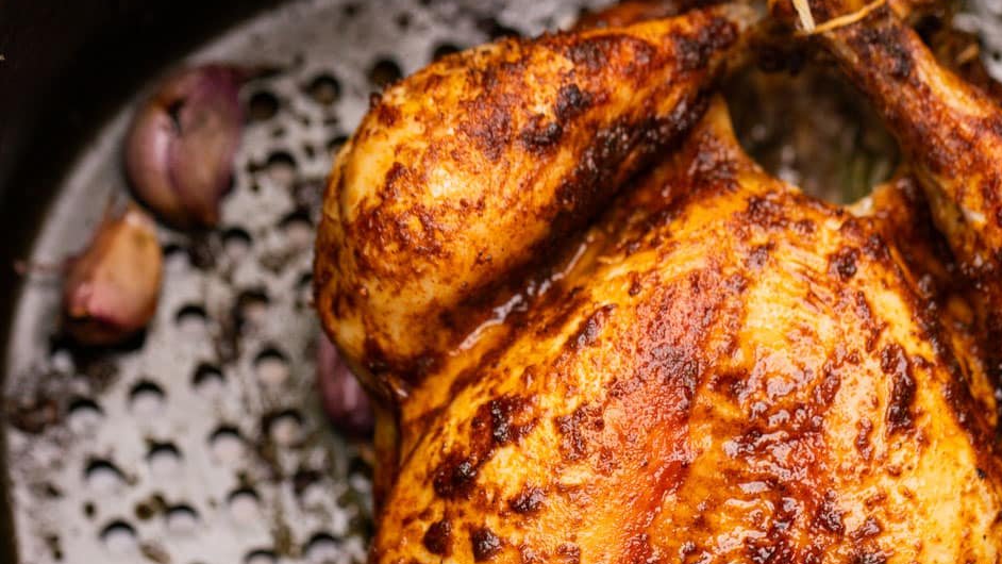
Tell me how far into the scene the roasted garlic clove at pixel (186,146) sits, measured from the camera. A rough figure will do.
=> 55 cm, roughly.
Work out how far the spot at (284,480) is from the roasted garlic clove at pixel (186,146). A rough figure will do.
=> My estimate is 7 cm.
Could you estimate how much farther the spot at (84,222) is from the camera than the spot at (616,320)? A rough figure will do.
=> Depth difference is 9 cm.
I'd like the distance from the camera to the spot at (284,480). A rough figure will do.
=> Somewhere near 55 cm.
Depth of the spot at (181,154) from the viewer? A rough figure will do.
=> It's about 55 cm away.
